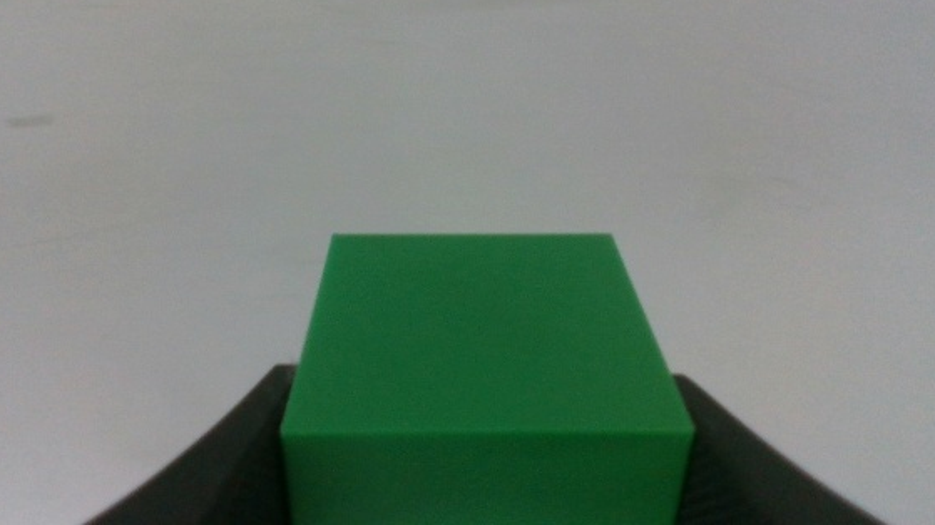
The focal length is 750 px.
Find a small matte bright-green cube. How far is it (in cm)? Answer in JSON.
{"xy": [485, 408], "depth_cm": 9.3}
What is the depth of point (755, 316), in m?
0.26
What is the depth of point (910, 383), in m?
0.26
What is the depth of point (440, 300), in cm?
11.7
